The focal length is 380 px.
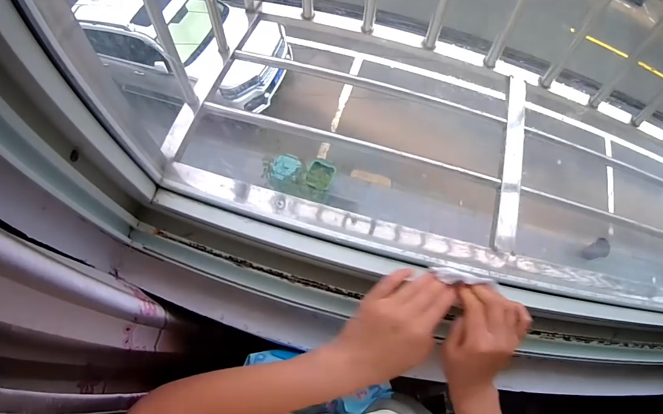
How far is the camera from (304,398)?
1.112ft

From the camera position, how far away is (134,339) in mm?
419

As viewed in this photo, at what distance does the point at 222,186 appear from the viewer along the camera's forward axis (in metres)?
0.544

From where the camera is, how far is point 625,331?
41.2 cm

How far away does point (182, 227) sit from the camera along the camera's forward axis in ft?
1.610

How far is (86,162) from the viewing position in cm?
35.5

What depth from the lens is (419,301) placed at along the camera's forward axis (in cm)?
35.1

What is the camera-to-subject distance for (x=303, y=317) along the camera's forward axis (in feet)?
1.608

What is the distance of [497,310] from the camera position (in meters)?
0.348

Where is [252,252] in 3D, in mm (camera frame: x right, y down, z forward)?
(-98, 56, 456)
